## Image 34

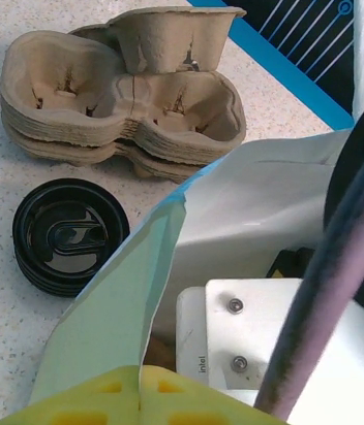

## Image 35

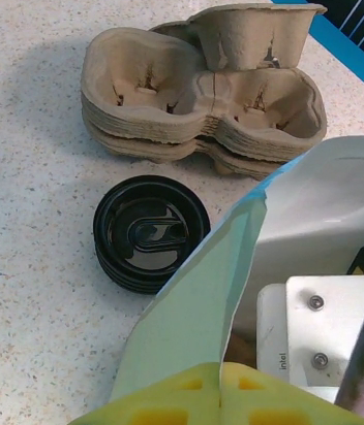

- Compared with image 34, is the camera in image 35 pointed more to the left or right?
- left
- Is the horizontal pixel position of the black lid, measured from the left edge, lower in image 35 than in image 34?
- no
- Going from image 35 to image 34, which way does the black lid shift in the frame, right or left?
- left
